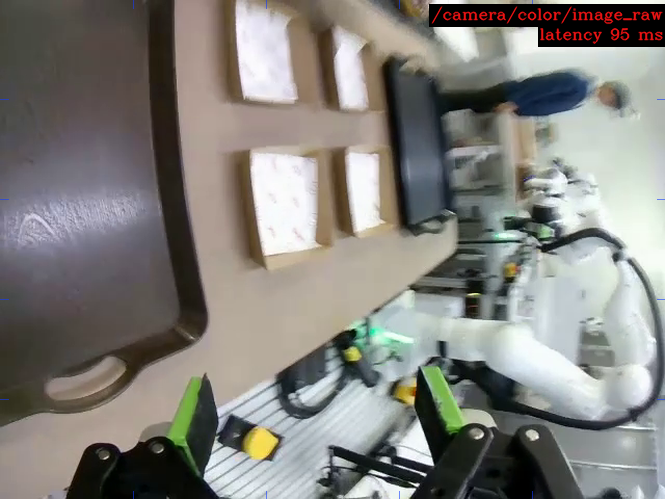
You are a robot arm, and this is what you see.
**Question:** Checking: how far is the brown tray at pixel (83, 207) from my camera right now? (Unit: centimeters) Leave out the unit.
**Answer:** 29

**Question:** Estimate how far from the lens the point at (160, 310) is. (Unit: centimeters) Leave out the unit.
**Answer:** 36

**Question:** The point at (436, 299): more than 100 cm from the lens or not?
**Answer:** Yes.

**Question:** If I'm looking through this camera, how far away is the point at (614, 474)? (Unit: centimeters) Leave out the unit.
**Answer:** 214

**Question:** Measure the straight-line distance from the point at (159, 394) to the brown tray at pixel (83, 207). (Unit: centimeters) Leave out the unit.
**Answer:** 21

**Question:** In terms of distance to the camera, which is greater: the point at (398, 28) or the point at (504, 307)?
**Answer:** point at (504, 307)

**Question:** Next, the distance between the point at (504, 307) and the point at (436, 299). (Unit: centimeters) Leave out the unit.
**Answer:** 59

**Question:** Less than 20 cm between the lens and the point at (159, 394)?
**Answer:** No.

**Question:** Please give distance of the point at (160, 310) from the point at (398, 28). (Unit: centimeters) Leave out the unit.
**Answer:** 79

